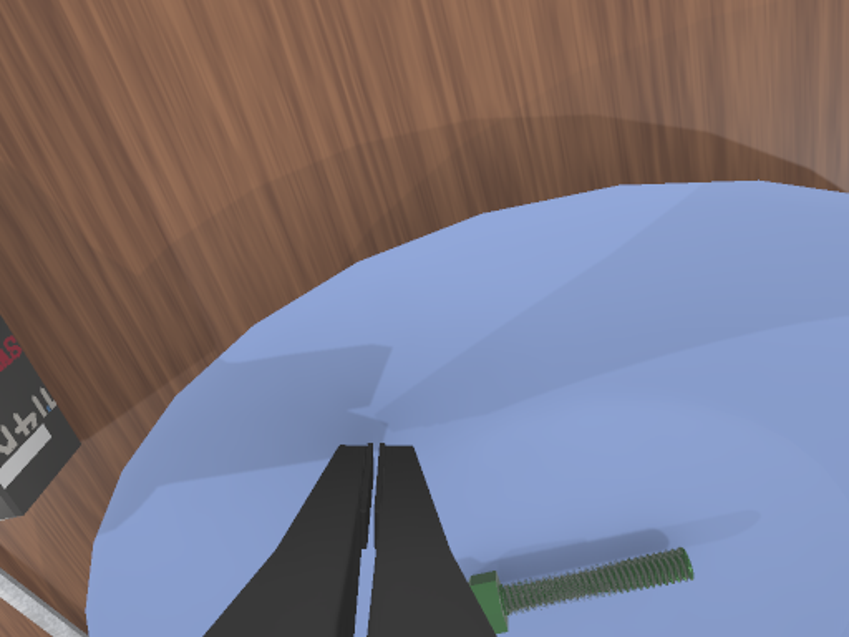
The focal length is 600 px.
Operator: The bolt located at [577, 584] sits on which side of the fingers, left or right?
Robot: For the bolt located at [577, 584], it's right.
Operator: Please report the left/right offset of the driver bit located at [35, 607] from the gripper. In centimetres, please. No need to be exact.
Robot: 9 cm left.
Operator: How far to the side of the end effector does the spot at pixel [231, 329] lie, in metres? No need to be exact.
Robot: 0.03 m left, more or less.
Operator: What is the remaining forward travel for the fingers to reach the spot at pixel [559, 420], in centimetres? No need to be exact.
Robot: It's 1 cm.
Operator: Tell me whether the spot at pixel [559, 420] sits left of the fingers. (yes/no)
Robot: no
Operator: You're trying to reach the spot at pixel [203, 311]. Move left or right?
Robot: Going by the photo, left.
